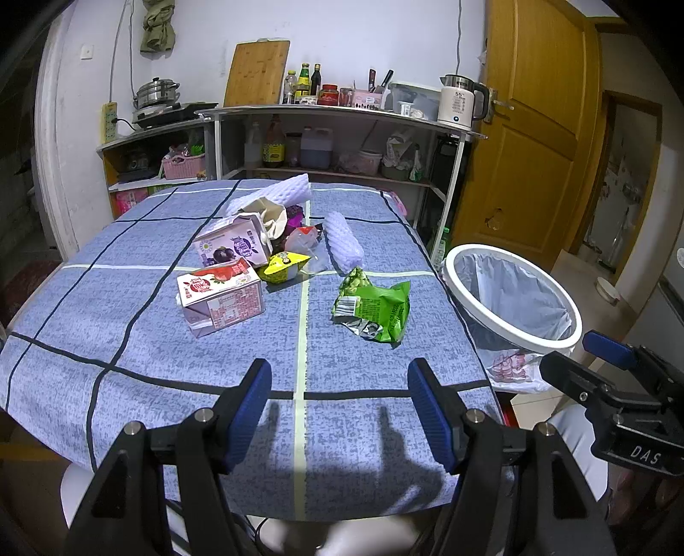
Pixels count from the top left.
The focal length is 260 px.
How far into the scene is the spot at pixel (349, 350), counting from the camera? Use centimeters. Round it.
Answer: 21 centimeters.
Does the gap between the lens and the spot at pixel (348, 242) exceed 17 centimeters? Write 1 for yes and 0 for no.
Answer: 1
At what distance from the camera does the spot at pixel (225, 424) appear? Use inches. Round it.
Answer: 3 inches.
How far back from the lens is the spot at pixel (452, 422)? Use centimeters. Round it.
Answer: 7 centimeters.
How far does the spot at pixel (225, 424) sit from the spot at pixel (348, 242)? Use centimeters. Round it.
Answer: 25 centimeters.
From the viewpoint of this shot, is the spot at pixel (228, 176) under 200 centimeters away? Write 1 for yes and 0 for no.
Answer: 1
